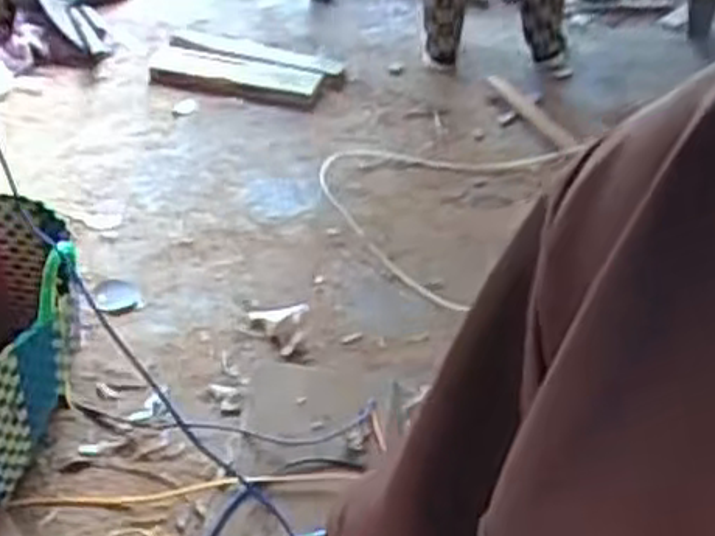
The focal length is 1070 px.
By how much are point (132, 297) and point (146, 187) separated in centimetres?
42.3

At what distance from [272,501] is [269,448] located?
0.376ft

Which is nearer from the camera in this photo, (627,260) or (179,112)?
(627,260)

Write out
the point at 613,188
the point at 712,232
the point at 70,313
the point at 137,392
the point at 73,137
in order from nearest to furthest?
1. the point at 712,232
2. the point at 613,188
3. the point at 70,313
4. the point at 137,392
5. the point at 73,137

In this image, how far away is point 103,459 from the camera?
1.813 meters

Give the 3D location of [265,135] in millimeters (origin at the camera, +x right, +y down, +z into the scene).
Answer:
(-240, -337, 2776)

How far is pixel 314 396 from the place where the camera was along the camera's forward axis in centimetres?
192.3

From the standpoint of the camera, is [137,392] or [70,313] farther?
[137,392]

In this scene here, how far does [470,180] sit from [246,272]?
65.9cm

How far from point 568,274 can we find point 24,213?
1708 mm

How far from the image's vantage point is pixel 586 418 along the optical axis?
0.756 feet

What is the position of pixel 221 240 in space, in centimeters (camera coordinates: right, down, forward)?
(-30.7, -6.3, 240.4)

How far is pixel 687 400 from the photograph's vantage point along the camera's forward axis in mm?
213

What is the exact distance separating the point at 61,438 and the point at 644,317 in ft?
5.667

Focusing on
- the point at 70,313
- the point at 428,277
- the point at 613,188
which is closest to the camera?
the point at 613,188

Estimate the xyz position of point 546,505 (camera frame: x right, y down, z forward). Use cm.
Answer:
(4.1, 5.2, 23.6)

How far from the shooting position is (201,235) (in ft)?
7.950

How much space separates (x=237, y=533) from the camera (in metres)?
1.670

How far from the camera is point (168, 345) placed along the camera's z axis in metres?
2.054

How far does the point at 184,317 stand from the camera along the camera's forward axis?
2141 millimetres

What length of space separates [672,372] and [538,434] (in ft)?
0.121

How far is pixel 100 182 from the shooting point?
2.550 m

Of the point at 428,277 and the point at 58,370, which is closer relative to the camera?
the point at 58,370
